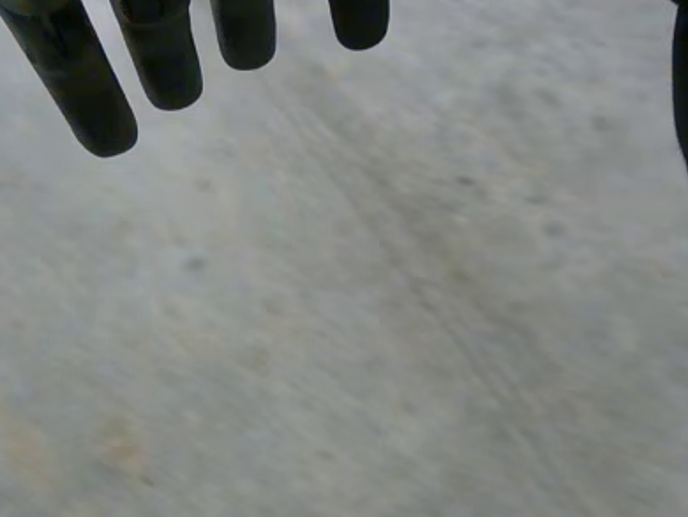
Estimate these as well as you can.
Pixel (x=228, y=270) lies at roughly 52.3 centimeters from the camera.
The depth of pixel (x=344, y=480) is 48.2 centimeters.
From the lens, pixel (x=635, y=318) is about 52.5 centimeters away.
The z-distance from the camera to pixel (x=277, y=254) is 52.9 centimeters.
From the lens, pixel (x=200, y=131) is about 55.5 centimeters away.
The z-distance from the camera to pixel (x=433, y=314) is 52.0 centimeters.
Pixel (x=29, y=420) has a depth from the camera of 48.6 centimeters.
